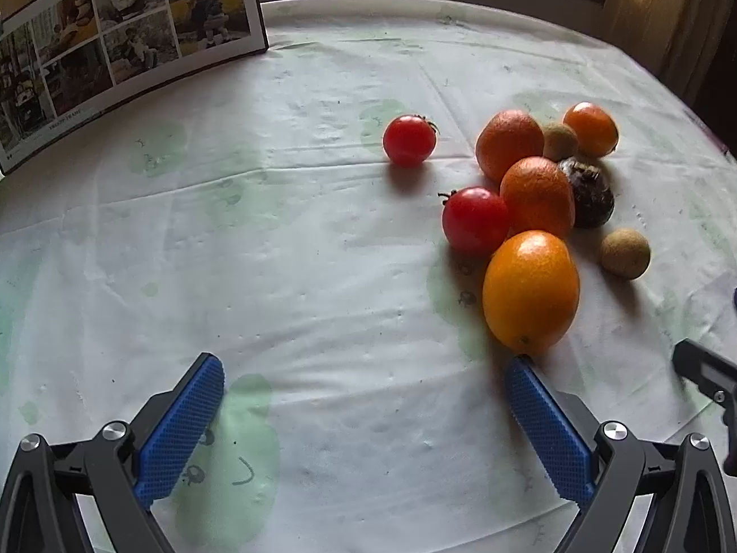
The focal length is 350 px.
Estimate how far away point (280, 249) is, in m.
0.144
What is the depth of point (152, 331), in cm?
11.9
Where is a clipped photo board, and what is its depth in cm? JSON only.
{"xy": [174, 8], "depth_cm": 21.1}
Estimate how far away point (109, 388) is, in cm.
10.3
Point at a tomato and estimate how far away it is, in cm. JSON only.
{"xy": [410, 139], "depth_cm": 16.5}
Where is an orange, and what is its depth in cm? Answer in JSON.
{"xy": [532, 286], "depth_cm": 10.0}
